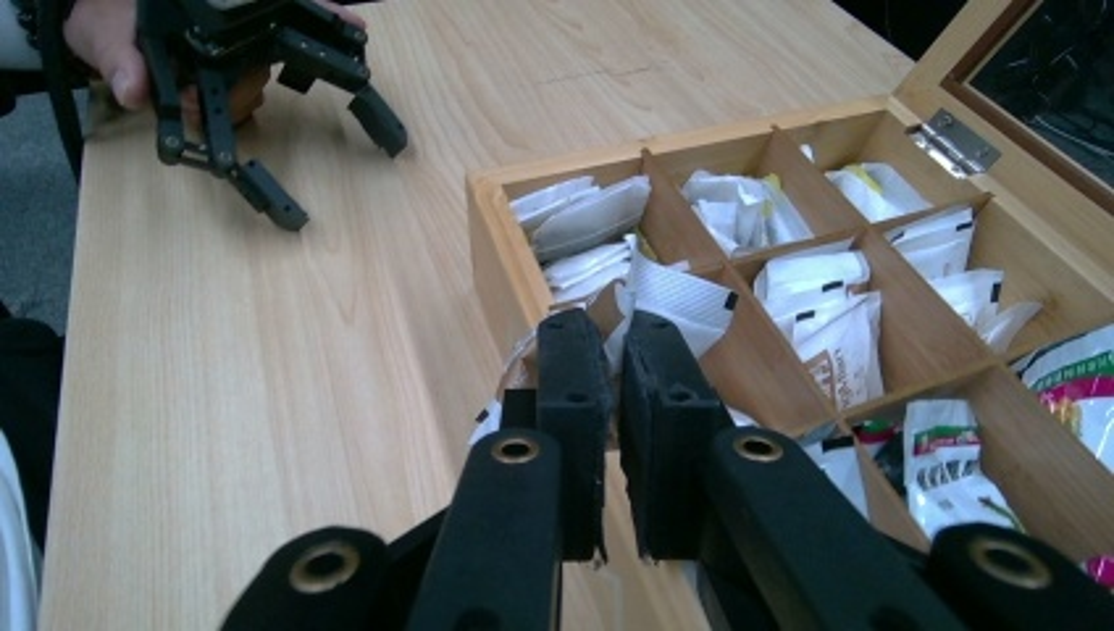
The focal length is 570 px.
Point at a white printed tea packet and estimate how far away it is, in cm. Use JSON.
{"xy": [870, 185], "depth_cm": 29.1}
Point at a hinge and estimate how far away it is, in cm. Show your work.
Pixel: (957, 148)
Edge pixels: (927, 122), (984, 170)
Apparent size = sqrt((984 - 927)**2 + (170 - 122)**2) = 75 px
Actual size ~ 3.6 cm
Depth = focal length * actual size / apparent size = 570 * 3.6 / 75 = 27.4 cm
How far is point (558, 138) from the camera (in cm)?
37.8
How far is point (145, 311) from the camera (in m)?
0.278
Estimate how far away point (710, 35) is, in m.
0.468
